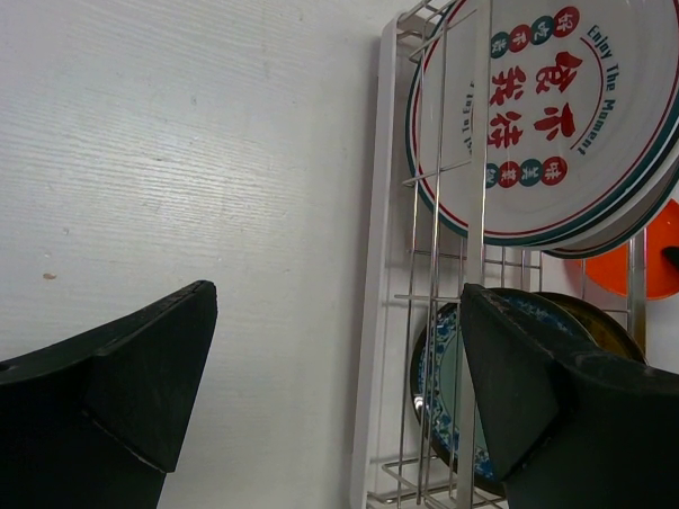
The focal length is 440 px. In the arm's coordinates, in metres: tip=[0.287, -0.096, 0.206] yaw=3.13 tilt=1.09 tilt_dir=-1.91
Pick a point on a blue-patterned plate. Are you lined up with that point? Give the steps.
Blue-patterned plate: at (444, 436)
Spot straight below the gripper: (202, 292)
Offset right in the picture ≈ 0.186 m
Offset up in the picture ≈ -0.117 m
Picture right, in the arm's axes = (cos(yaw), sin(yaw)) = (cos(3.13), sin(3.13)) = (-1.000, 0.012)
Picture up, in the arm's axes = (-sin(yaw), cos(yaw)) = (-0.012, -1.000)
Move = offset right × picture right + offset up × picture up = 0.186 × (-1.000, 0.012) + (-0.117) × (-0.012, -1.000) = (-0.185, 0.119) m
Goal = tip + move = (0.287, -0.096) + (-0.185, 0.119) = (0.102, 0.023) m
Length of the move = √((-0.185)² + 0.119²) = 0.220 m
Lined up (within 0.02 m)? 0.220 ≥ 0.02, so no
